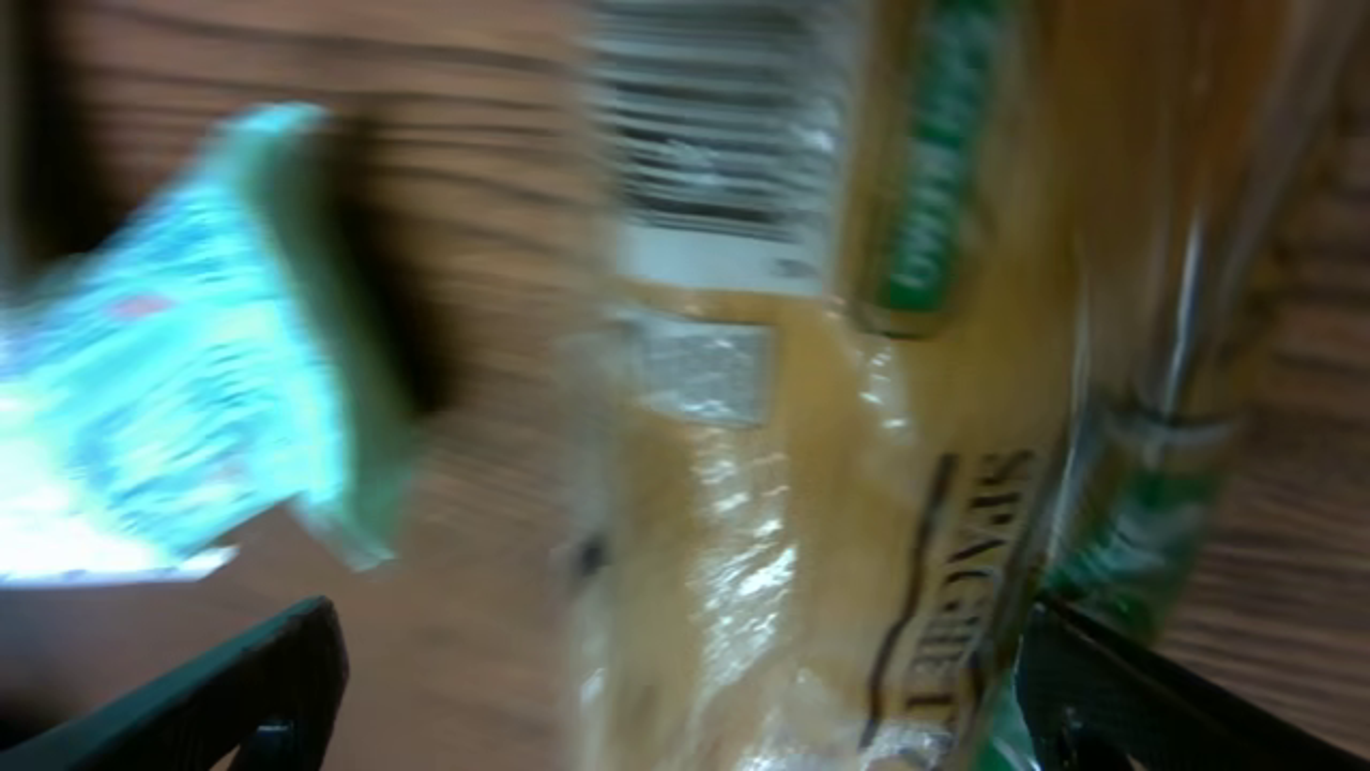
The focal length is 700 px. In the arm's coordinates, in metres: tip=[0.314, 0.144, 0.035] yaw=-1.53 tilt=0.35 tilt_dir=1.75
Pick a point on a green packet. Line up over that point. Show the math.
Green packet: pixel (198, 360)
Where the gripper would land: (761, 460)
Gap right in the image: about -0.105 m
Gap up in the image: about 0.017 m
Image right, in the arm's axes = (cos(yaw), sin(yaw)) = (cos(-1.53), sin(-1.53)) = (0.041, -0.999)
Image up, in the arm's axes = (-sin(yaw), cos(yaw)) = (0.999, 0.041)
Move = gap right * image right + gap up * image up = -0.105 * (0.041, -0.999) + 0.017 * (0.999, 0.041) = (0.013, 0.106) m
Target = tip + move = (0.314, 0.144) + (0.013, 0.106) = (0.327, 0.250) m
Length of the move = sqrt(0.013^2 + 0.106^2) = 0.107 m
Lined up before the move (within 0.02 m)? 0.107 >= 0.02, so no
